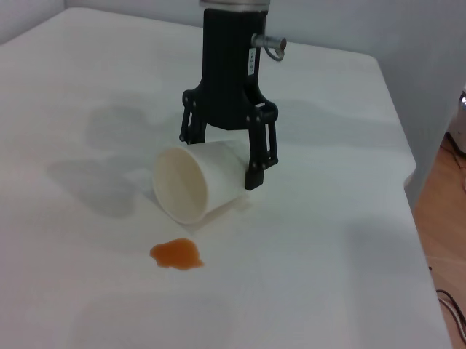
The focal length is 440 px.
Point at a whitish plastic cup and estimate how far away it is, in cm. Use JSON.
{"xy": [196, 189], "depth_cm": 38.0}
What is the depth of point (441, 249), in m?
1.560
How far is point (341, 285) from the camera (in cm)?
35.5
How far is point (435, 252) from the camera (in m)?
1.541
